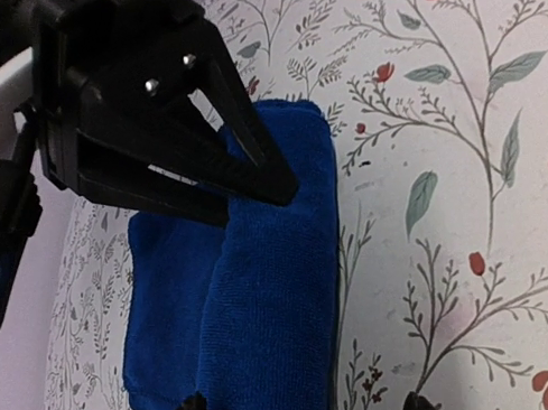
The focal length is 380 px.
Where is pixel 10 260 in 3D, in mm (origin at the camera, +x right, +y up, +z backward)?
(-88, -17, -106)

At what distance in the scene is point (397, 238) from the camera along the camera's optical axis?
0.140 metres

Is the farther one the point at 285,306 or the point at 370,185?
the point at 370,185

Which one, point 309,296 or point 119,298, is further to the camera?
point 119,298

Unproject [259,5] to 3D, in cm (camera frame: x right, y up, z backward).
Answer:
(-1.6, 18.3, -31.9)

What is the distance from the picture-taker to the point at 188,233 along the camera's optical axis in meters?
0.234

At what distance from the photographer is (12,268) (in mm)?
110

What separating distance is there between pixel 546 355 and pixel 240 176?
0.380 feet

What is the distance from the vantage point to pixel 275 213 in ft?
0.462

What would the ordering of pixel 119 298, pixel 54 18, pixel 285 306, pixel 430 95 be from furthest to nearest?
pixel 119 298
pixel 430 95
pixel 285 306
pixel 54 18

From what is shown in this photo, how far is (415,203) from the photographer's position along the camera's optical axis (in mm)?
139

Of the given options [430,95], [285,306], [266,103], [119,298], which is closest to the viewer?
[285,306]

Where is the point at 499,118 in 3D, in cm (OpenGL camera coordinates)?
(8.4, 3.4, -12.4)

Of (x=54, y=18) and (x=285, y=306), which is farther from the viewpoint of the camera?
(x=285, y=306)

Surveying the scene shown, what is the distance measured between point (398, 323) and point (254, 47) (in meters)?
0.240

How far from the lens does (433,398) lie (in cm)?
10.6

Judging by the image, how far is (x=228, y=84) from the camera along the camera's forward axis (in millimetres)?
142

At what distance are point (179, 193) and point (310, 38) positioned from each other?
0.148 m

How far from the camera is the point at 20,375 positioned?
434 mm

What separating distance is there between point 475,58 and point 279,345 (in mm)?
139

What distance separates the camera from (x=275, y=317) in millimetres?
123

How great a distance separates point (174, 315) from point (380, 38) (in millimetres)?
196
